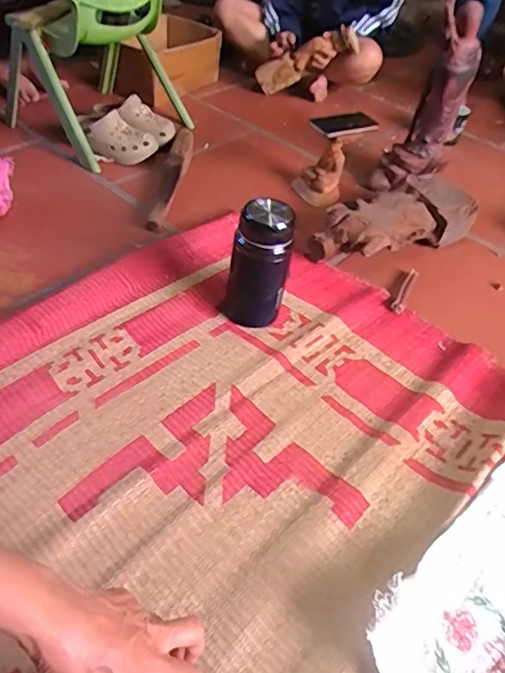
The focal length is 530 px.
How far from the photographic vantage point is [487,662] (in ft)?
1.982

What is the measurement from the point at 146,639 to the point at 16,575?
0.109m

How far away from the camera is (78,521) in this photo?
643 millimetres

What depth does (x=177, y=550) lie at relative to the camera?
0.642 m

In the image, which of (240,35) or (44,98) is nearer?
(44,98)

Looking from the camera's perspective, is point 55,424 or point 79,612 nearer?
point 79,612

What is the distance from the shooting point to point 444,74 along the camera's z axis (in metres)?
1.099

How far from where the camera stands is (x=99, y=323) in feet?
2.840

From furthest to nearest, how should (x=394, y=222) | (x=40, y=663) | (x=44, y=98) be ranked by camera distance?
(x=44, y=98) → (x=394, y=222) → (x=40, y=663)

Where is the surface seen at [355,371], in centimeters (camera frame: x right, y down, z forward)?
(16.8, 5.6, 88.2)

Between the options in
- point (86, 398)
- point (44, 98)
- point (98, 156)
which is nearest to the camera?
point (86, 398)

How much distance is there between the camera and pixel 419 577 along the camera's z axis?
653mm

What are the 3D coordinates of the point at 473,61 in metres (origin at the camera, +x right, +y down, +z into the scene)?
(0.453, -0.566, 1.081)

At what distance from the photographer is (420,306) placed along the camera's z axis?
98.7 cm

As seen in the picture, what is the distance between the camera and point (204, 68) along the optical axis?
1.533 meters

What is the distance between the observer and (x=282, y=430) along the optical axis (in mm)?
782

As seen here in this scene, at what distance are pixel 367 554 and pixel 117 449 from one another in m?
0.348

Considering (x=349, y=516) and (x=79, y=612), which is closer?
(x=79, y=612)

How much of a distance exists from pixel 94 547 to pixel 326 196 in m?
0.878

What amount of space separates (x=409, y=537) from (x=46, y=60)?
45.88 inches

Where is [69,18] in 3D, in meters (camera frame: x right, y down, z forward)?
(-0.395, -0.687, 1.088)

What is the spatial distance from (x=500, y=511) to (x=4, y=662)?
2.026 feet

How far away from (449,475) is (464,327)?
1.053ft
